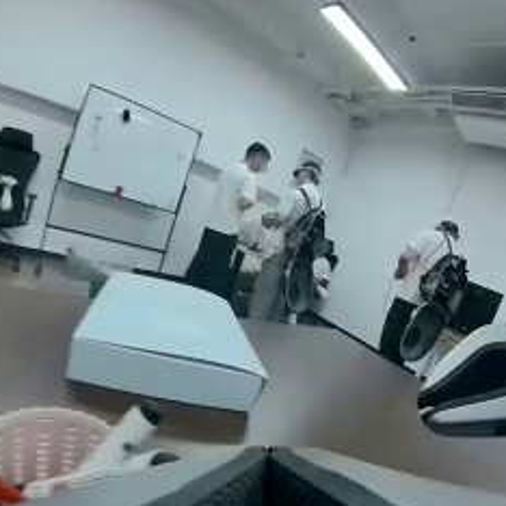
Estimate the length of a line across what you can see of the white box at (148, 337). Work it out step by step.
Actual size ≈ 23.9 cm
Edges: (81, 324), (257, 359)
Apparent size = √((257 − 81)² + (359 − 324)²) = 179 px
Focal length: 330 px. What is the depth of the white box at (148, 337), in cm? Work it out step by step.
Depth = focal length × actual size ÷ apparent size = 330 × 23.9 ÷ 179 = 44.1 cm
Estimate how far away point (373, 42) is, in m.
2.346
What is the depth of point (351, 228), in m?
4.646
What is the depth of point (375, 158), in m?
4.475
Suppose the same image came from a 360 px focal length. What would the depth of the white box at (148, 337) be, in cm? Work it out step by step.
Depth = focal length × actual size ÷ apparent size = 360 × 23.9 ÷ 179 = 48.1 cm
